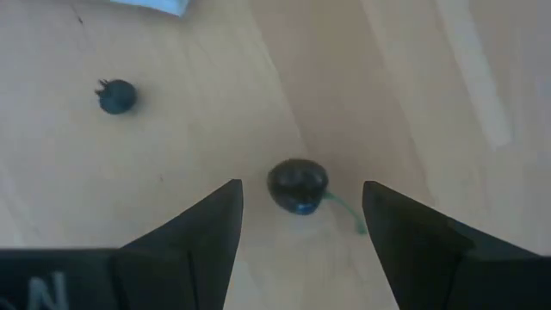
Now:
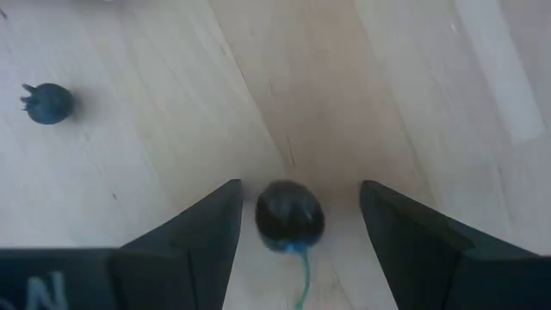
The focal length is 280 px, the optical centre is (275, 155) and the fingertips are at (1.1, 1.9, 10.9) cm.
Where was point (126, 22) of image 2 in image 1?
[185, 33]
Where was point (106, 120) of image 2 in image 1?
[161, 113]
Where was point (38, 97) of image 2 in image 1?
[110, 91]
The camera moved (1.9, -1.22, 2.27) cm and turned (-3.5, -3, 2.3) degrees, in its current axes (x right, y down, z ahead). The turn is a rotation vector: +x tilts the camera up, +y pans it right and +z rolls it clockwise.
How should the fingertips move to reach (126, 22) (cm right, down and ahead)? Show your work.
In image 1: (185, 33)
Lens distortion: small
With the camera's turn undone = (185, 33) rotated by (3.5, 3, -2.3) degrees = (193, 18)
Disparity in x = 193 − 126 = 67 px
Pixels from centre = 193 − 275 = -82 px
Depth = (focal length × move right − pixels from centre × move ahead) ÷ disparity = (280 × 1.9 − (-82) × 2.27) ÷ 67 = (532 − (-186.14)) ÷ 67 = 718.14 ÷ 67 = 10.7 cm
Right of the camera = (x − centre x) × depth ÷ focal length = (126 − 275) × 10.7 ÷ 280 = -5.7 cm
Down from the camera = (y − centre y) × depth ÷ focal length = (22 − 155) × 10.7 ÷ 280 = -5.1 cm
Offset = (right, down, depth) − fingertips = (-5.7, -5.1, 10.7) − (1.1, 1.9, 10.9) = (-6.8, -7.0, -0.2) cm
Would the fingertips close on that exact spot? no
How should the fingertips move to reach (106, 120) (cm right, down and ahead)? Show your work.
In image 1: (161, 113)
Lens distortion: small
With the camera's turn undone = (161, 113) rotated by (3.5, 3, -2.3) degrees = (175, 101)
Disparity in x = 175 − 106 = 69 px
Pixels from centre = 175 − 275 = -100 px
Depth = (focal length × move right − pixels from centre × move ahead) ÷ disparity = (280 × 1.9 − (-100) × 2.27) ÷ 69 = (532 − (-227)) ÷ 69 = 759 ÷ 69 = 11.0 cm
Right of the camera = (x − centre x) × depth ÷ focal length = (106 − 275) × 11.0 ÷ 280 = -6.6 cm
Down from the camera = (y − centre y) × depth ÷ focal length = (120 − 155) × 11.0 ÷ 280 = -1.4 cm
Offset = (right, down, depth) − fingertips = (-6.6, -1.4, 11.0) − (1.1, 1.9, 10.9) = (-7.7, -3.3, 0.1) cm
Would the fingertips close on that exact spot? no
